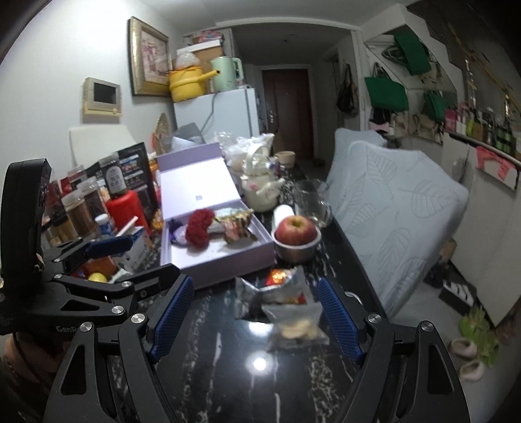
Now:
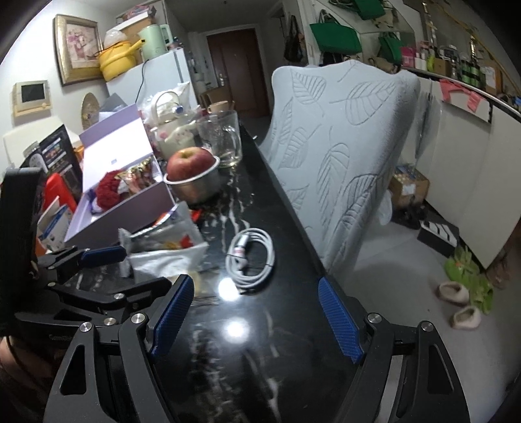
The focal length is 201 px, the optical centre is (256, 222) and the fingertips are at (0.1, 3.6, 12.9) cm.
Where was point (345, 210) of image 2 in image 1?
[399, 280]
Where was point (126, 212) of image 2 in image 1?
[234, 261]
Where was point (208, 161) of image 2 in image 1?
[315, 233]
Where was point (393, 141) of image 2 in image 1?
[442, 239]
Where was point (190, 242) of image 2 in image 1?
[304, 299]
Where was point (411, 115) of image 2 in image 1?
[458, 223]
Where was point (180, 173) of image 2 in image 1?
[293, 240]
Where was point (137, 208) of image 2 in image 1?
[245, 259]
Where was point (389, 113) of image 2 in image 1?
[445, 220]
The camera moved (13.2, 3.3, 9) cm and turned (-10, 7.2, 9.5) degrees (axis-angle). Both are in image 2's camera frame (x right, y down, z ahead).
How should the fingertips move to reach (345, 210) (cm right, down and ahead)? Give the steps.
Match in image 1: (399, 280)
Lens distortion: too large to triangulate
Depth: about 29.9 cm
Right of the camera: about 14.3 cm
Down from the camera: about -1.9 cm
From the fingertips = (right, down, depth) - fingertips = (14.3, -1.9, 29.9) - (0.1, 3.6, 12.9) = (14.2, -5.5, 17.0) cm
Between the fingers? no
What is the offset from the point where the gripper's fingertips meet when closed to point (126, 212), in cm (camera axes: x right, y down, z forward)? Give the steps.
Match in image 1: (234, 261)
Lens distortion: too large to triangulate
Depth: about 27.5 cm
Right of the camera: about -21.0 cm
Down from the camera: about -1.6 cm
From the fingertips = (right, down, depth) - fingertips = (-21.0, -1.6, 27.5) - (0.1, 3.6, 12.9) = (-21.1, -5.2, 14.6) cm
Between the fingers? no
